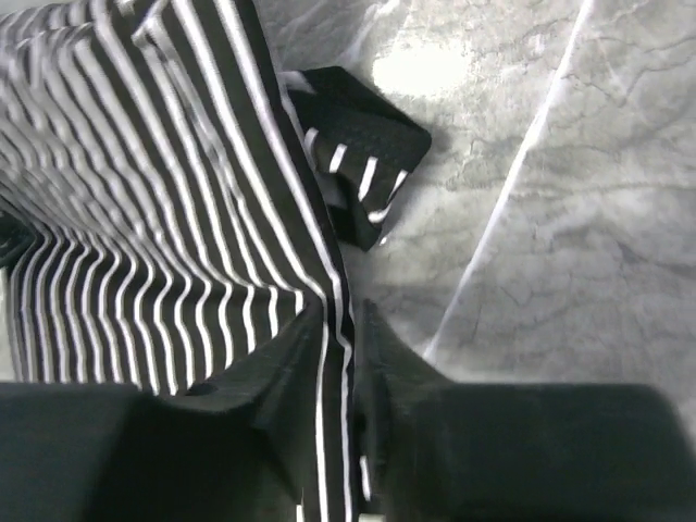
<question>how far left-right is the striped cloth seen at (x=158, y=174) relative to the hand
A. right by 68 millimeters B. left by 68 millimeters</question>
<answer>B</answer>
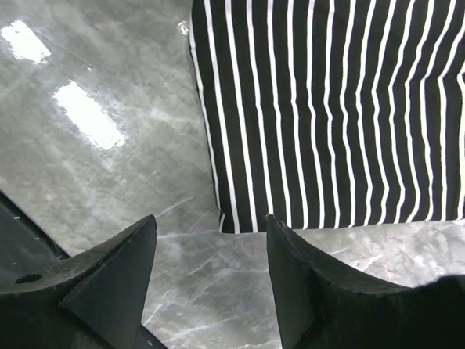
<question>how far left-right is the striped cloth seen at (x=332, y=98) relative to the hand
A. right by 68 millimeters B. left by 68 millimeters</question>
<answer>A</answer>
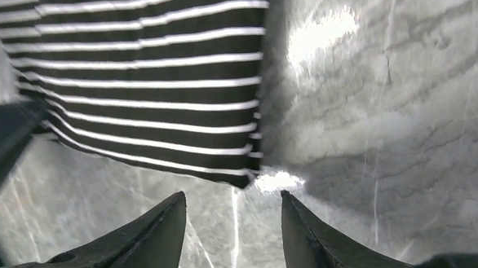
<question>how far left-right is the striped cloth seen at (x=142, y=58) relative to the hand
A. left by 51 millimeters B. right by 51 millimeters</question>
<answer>A</answer>
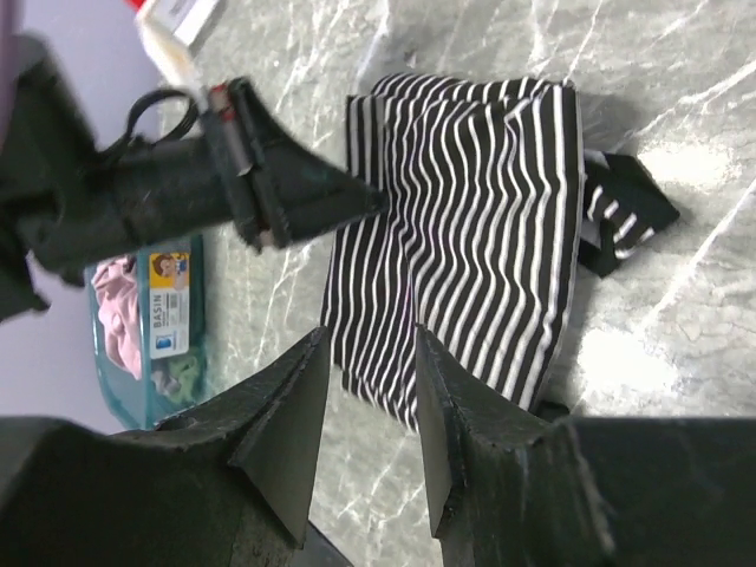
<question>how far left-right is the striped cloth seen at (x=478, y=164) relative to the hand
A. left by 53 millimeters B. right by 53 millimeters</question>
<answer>B</answer>
